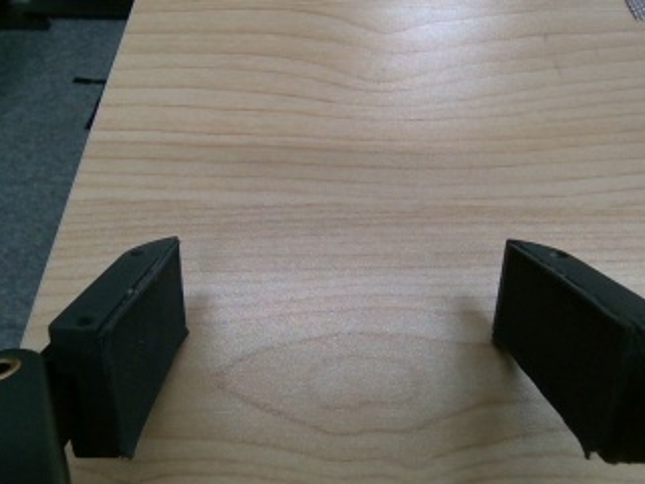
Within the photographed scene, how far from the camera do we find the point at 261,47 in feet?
0.496

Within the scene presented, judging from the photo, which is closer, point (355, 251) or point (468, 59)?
point (355, 251)

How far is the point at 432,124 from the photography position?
0.138 meters

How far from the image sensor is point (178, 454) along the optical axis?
0.092 metres

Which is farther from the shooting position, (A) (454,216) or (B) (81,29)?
(B) (81,29)

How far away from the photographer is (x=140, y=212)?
0.119m

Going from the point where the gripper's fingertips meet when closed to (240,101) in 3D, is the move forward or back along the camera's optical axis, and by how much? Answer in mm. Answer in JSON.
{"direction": "forward", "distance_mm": 25}

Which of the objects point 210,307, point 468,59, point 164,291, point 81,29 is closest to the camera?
point 164,291

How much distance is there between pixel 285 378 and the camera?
0.329 feet

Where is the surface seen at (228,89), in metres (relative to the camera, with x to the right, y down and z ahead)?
(-0.031, -0.050, 0.141)

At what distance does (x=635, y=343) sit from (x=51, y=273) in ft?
0.403

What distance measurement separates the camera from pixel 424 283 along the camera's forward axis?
0.370 ft

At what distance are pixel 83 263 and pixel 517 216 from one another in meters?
0.117

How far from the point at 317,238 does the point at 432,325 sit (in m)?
0.036

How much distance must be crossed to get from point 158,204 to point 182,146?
0.069ft

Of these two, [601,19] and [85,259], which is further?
[601,19]

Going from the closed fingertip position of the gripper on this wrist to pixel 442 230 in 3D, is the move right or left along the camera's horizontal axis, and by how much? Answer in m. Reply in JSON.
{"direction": "right", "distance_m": 0.028}

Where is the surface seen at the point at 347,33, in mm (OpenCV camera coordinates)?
(9, -74, 156)

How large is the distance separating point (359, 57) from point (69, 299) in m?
0.117

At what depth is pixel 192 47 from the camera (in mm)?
150

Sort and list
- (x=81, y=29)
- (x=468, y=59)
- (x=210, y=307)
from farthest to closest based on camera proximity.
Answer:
(x=81, y=29)
(x=468, y=59)
(x=210, y=307)

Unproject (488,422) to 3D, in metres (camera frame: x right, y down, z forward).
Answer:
(0.037, 0.040, 0.098)

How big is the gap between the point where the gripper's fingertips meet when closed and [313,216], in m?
0.017

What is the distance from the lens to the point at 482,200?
0.410 ft

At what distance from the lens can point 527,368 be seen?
0.085 meters

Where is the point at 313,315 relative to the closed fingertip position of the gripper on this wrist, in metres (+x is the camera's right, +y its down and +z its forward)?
(-0.007, 0.011, -0.006)
